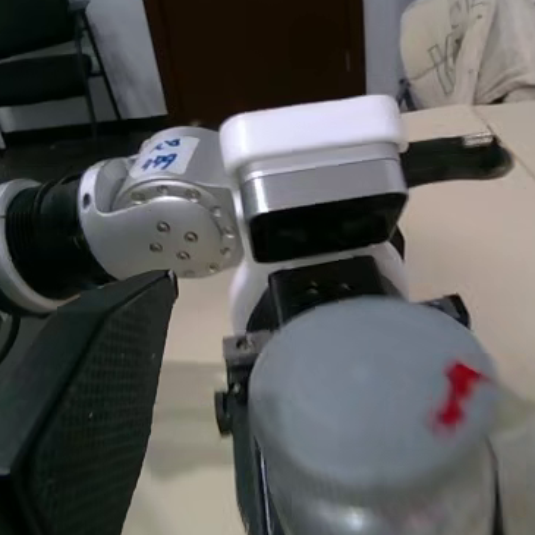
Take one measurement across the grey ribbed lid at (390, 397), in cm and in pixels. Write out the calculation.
Physical span ≈ 3.9 cm
Edges: (249, 397), (494, 397)
Span in the image = 494 − 249 = 245 px
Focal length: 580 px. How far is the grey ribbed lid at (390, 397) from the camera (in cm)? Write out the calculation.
Distance = focal length × physical span / span in the image = 580 × 3.9 / 245 = 9.2 cm
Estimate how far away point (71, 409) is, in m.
0.064
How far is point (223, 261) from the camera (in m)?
0.243
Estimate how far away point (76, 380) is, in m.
0.065
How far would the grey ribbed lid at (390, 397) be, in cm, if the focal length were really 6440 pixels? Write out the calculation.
Distance = focal length × physical span / span in the image = 6440 × 3.9 / 245 = 102.5 cm
